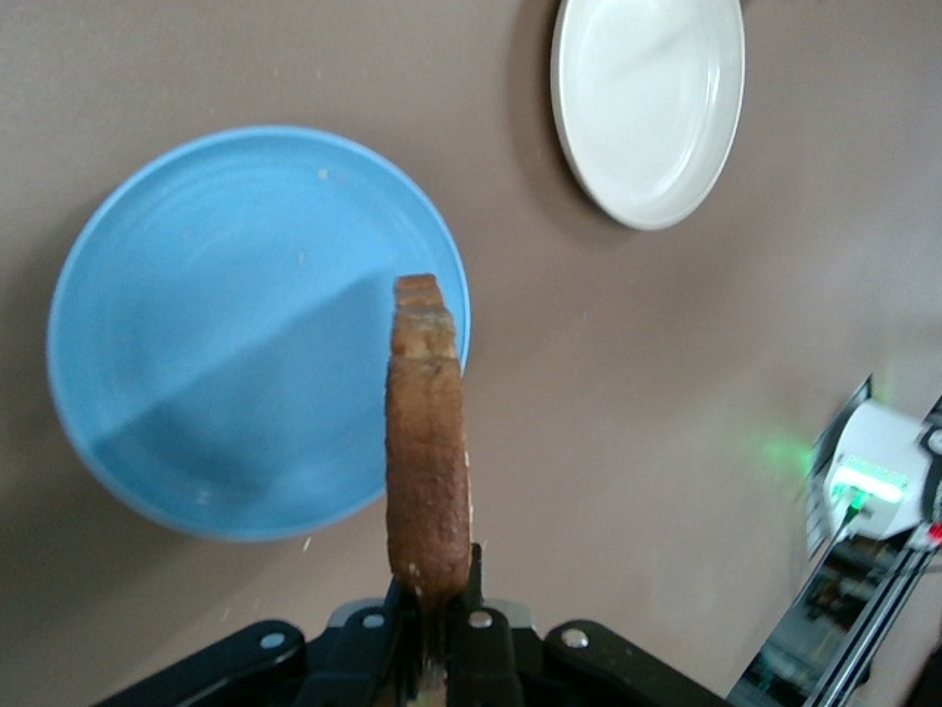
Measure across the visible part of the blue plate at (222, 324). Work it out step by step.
Real size ≈ 19.6 cm
Edge pixels: (136, 510), (369, 150)
Size in pixels = √((369 − 136)² + (510 − 150)²) = 429 px
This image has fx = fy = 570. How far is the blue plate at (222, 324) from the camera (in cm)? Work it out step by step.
Depth = focal length × real size ÷ size in pixels = 570 × 19.6 ÷ 429 = 26.0 cm
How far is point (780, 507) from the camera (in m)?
0.758
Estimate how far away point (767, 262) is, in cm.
58.6
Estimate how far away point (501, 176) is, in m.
0.357
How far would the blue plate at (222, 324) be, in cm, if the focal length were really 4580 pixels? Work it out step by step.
Depth = focal length × real size ÷ size in pixels = 4580 × 19.6 ÷ 429 = 209.2 cm
